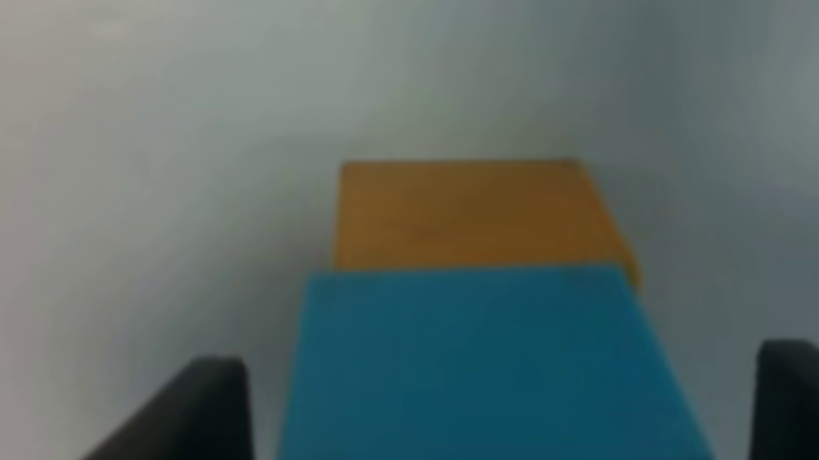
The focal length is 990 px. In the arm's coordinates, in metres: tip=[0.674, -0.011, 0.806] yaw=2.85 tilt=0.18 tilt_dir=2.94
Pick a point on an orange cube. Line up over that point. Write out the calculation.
Orange cube: at (478, 211)
Going straight down, the gripper lands at: (488, 414)
Offset right in the picture ≈ 0.007 m
Offset up in the picture ≈ 0.007 m
Picture right, in the arm's axes = (cos(yaw), sin(yaw)) = (cos(2.85), sin(2.85)) = (-0.958, 0.287)
Picture up, in the arm's axes = (-sin(yaw), cos(yaw)) = (-0.287, -0.958)
Move = offset right × picture right + offset up × picture up = 0.007 × (-0.958, 0.287) + 0.007 × (-0.287, -0.958) = (-0.009, -0.005) m
Goal = tip + move = (0.674, -0.011) + (-0.009, -0.005) = (0.665, -0.016) m
Length of the move = √((-0.009)² + (-0.005)²) = 0.010 m
Already lined up (within 0.02 m)? 0.010 < 0.02, so yes
